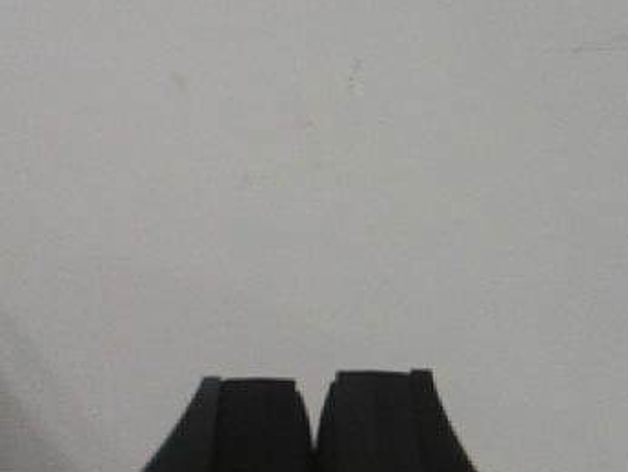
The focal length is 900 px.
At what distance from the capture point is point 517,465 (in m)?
0.855

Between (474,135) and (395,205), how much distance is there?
4.03 inches

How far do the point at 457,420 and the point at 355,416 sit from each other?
77.8 cm

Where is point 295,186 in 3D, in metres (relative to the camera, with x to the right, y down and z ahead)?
(-0.017, -0.047, 0.864)

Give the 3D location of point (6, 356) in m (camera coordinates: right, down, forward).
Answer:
(-0.286, 0.112, 0.845)

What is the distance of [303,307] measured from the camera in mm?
858

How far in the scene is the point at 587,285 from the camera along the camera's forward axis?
34.16 inches

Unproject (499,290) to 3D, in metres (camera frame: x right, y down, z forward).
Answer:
(0.178, 0.053, 0.864)

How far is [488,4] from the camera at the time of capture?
2.878 ft

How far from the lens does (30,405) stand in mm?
843

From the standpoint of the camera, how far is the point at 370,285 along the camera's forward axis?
2.825ft

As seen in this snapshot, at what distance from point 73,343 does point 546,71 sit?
1.717ft

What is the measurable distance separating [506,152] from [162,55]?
1.136ft

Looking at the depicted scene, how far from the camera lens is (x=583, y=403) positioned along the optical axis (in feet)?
2.824

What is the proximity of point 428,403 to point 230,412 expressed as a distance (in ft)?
0.072

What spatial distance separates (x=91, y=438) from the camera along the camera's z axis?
0.844 m

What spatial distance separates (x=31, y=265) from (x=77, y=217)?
61 mm

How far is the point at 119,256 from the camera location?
855 mm
